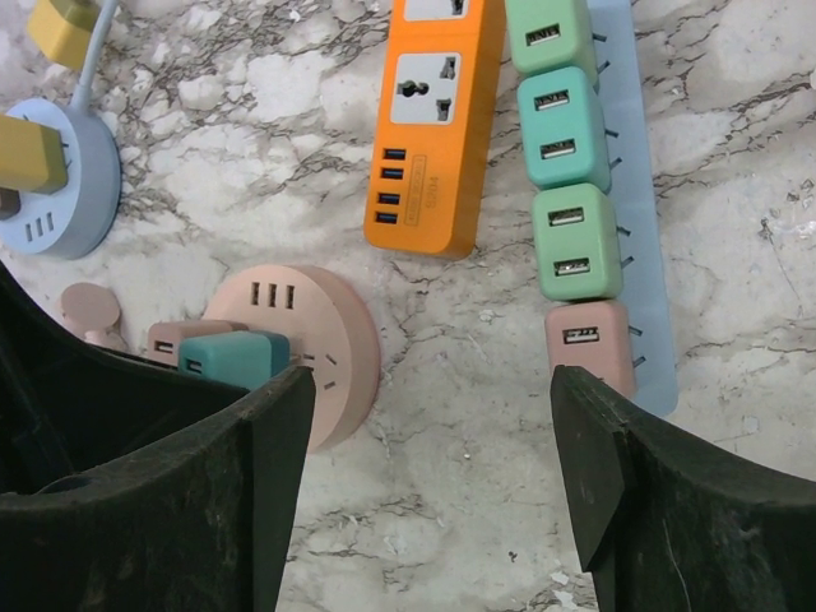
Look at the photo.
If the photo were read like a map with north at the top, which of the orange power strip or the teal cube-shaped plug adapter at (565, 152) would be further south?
the teal cube-shaped plug adapter
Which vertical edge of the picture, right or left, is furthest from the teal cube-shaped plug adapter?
left
